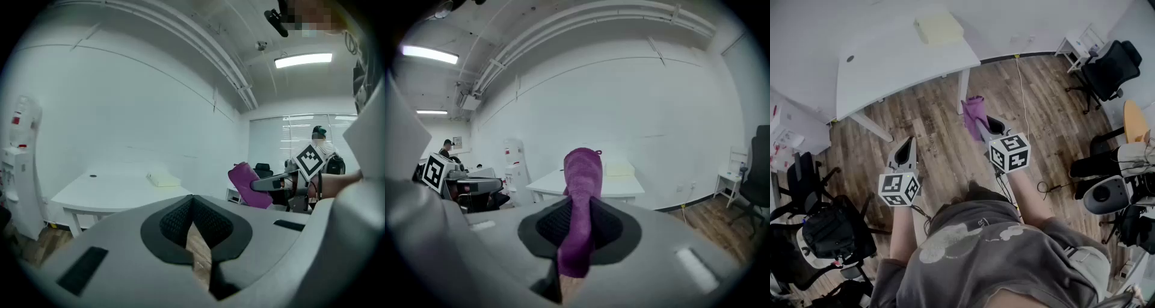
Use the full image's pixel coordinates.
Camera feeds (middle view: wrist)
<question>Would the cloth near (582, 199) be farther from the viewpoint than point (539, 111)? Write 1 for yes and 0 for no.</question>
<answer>0</answer>
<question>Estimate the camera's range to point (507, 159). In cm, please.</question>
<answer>about 136.0 cm</answer>
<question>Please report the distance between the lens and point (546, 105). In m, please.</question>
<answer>about 1.280 m</answer>
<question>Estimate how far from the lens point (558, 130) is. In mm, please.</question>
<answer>about 1255 mm</answer>
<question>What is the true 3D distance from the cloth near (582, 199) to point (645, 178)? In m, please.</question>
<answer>about 1.212 m</answer>
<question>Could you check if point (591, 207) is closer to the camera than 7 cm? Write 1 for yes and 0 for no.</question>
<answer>0</answer>
